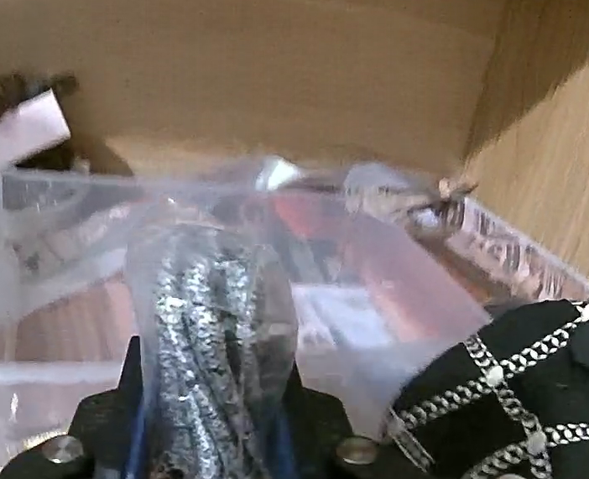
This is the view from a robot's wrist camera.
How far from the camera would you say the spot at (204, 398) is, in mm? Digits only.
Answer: 87
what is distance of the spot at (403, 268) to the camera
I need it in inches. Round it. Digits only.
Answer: 13
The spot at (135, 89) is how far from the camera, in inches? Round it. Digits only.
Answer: 16
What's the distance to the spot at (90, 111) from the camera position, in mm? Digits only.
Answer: 388
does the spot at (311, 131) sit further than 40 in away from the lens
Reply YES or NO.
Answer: NO
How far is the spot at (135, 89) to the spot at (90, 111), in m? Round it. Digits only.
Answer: 0.04
